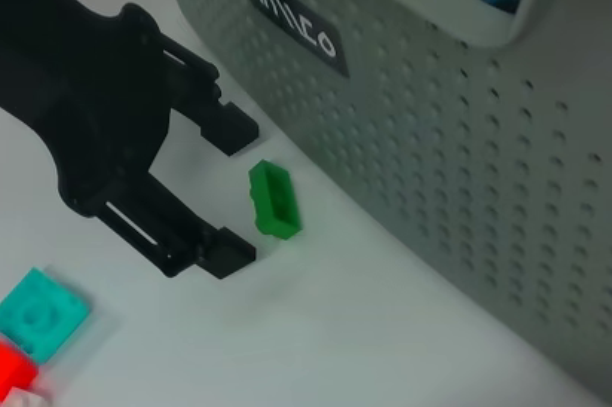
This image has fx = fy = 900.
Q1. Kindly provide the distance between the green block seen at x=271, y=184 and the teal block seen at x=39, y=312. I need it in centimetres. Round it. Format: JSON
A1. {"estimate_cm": 11}

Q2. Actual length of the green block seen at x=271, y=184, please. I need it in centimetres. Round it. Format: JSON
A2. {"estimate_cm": 3}

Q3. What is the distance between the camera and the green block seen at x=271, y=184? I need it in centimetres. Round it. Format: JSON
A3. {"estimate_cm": 37}

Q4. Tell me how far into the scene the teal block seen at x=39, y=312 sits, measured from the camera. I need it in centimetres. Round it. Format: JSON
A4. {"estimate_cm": 38}

